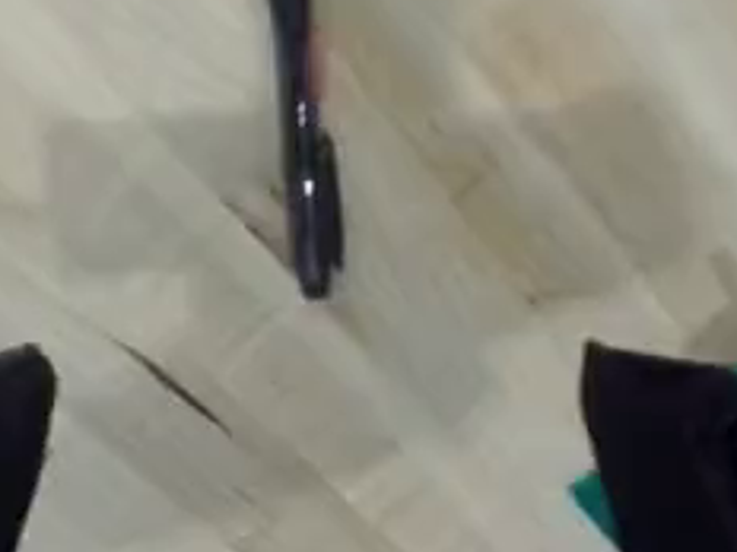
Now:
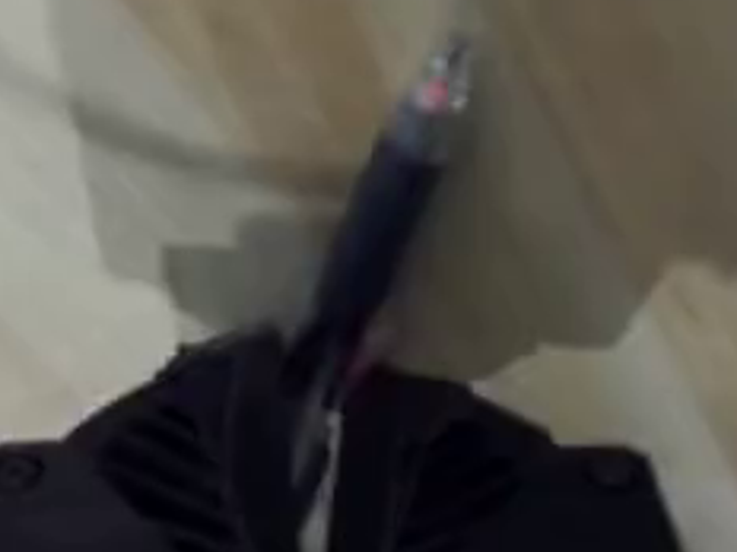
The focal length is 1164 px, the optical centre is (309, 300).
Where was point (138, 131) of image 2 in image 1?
out of view
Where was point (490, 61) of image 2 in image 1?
out of view
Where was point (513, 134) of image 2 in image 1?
out of view
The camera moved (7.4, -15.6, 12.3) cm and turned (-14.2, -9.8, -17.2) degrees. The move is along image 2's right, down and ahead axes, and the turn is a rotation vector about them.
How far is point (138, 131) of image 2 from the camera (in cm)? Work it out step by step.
Same point in image 1: out of view, so can't triangulate
Depth ≈ 18.0 cm
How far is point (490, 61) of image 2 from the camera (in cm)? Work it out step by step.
Same point in image 1: out of view, so can't triangulate
Depth ≈ 16.3 cm
